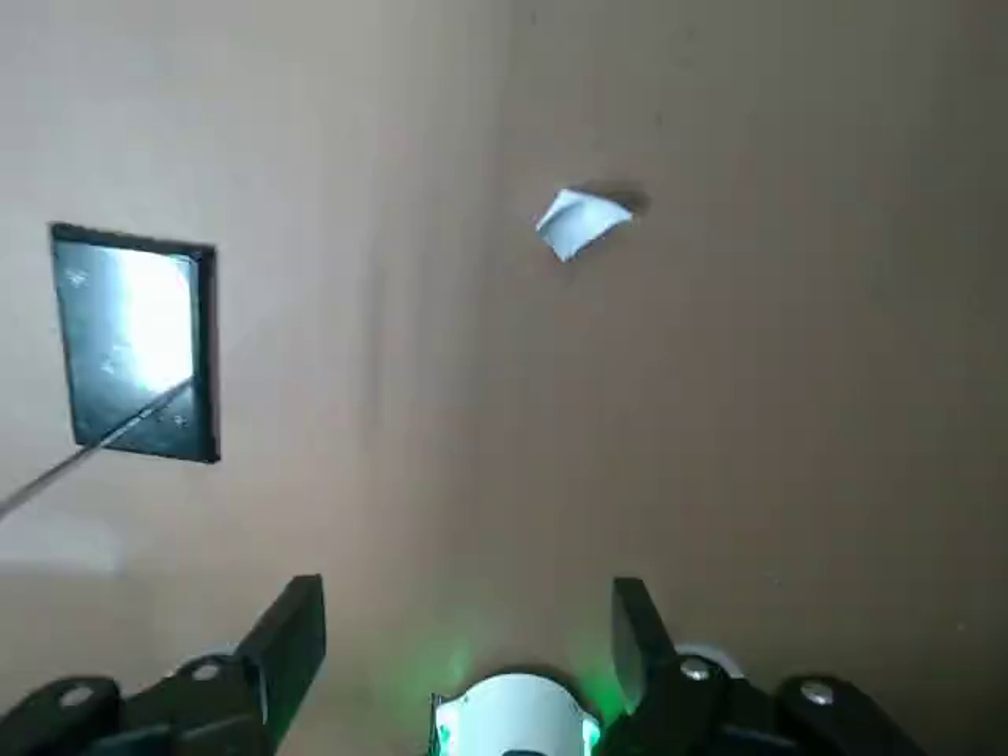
The width across the paper near x=578, y=216 works out to 5.9 cm.
The paper near x=578, y=216 appears at a camera distance of 49.8 cm.
